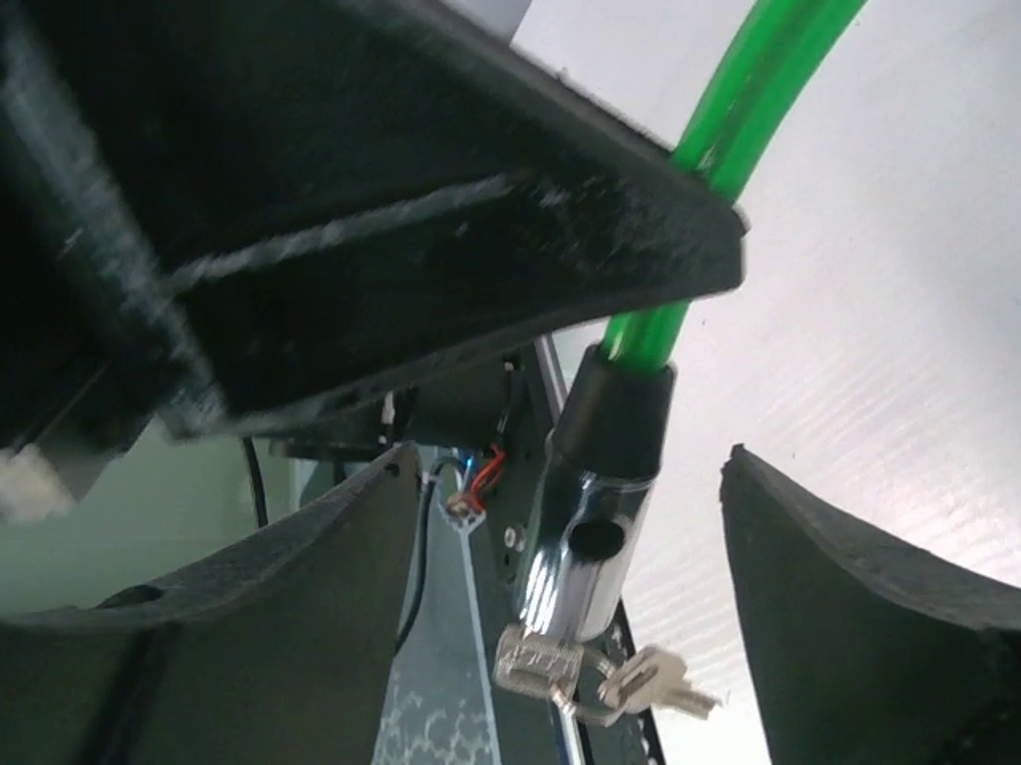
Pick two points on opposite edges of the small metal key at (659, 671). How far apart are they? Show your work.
Actual span ≈ 1.2 cm
Endpoints: (658, 705), (661, 650)
Apparent span = √((661 - 658)² + (705 - 650)²) = 55 px
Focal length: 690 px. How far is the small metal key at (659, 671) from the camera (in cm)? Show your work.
Distance = focal length × actual span / apparent span = 690 × 1.2 / 55 = 15.1 cm
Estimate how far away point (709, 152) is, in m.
0.100
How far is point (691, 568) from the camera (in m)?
0.264
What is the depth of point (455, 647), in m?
0.415
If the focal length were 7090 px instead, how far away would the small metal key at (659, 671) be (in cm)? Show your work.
Distance = focal length × actual span / apparent span = 7090 × 1.2 / 55 = 154.7 cm
